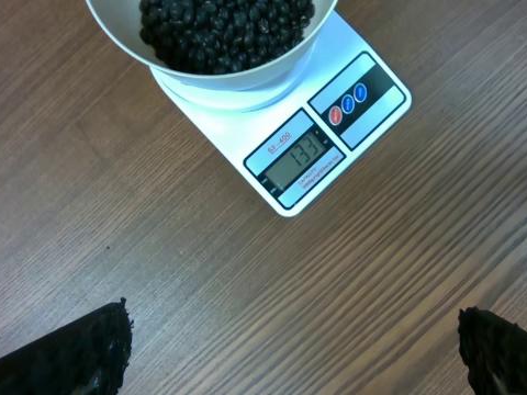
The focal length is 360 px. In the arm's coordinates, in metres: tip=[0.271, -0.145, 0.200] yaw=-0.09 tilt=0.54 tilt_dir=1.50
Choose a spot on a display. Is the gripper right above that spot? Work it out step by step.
Display: at (306, 149)
Going straight down, the gripper lands at: (305, 259)
Gap right in the picture ≈ 0.001 m
Gap up in the picture ≈ 0.091 m
Picture right, in the arm's axes = (cos(yaw), sin(yaw)) = (cos(-0.09), sin(-0.09)) = (0.996, -0.090)
Picture up, in the arm's axes = (-sin(yaw), cos(yaw)) = (0.090, 0.996)
Move = gap right × picture right + gap up × picture up = 0.001 × (0.996, -0.090) + 0.091 × (0.090, 0.996) = (0.009, 0.091) m
Goal = tip + move = (0.271, -0.145) + (0.009, 0.091) = (0.280, -0.054) m
Length of the move = √(0.009² + 0.091²) = 0.091 m
Lined up (within 0.02 m)? 0.091 ≥ 0.02, so no
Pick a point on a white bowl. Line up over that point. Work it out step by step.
White bowl: at (257, 76)
Going straight down, the gripper lands at: (305, 259)
Gap right in the picture ≈ -0.031 m
Gap up in the picture ≈ 0.123 m
Picture right, in the arm's axes = (cos(yaw), sin(yaw)) = (cos(-0.09), sin(-0.09)) = (0.996, -0.090)
Picture up, in the arm's axes = (-sin(yaw), cos(yaw)) = (0.090, 0.996)
Move = gap right × picture right + gap up × picture up = -0.031 × (0.996, -0.090) + 0.123 × (0.090, 0.996) = (-0.020, 0.125) m
Goal = tip + move = (0.271, -0.145) + (-0.020, 0.125) = (0.251, -0.020) m
Length of the move = √((-0.020)² + 0.125²) = 0.127 m
Already lined up (within 0.02 m)? 0.127 ≥ 0.02, so no
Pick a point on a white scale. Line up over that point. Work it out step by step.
White scale: at (292, 130)
Going straight down, the gripper lands at: (305, 259)
Gap right in the picture ≈ -0.012 m
Gap up in the picture ≈ 0.106 m
Picture right, in the arm's axes = (cos(yaw), sin(yaw)) = (cos(-0.09), sin(-0.09)) = (0.996, -0.090)
Picture up, in the arm's axes = (-sin(yaw), cos(yaw)) = (0.090, 0.996)
Move = gap right × picture right + gap up × picture up = -0.012 × (0.996, -0.090) + 0.106 × (0.090, 0.996) = (-0.002, 0.107) m
Goal = tip + move = (0.271, -0.145) + (-0.002, 0.107) = (0.269, -0.038) m
Length of the move = √((-0.002)² + 0.107²) = 0.107 m
Already lined up (within 0.02 m)? 0.107 ≥ 0.02, so no
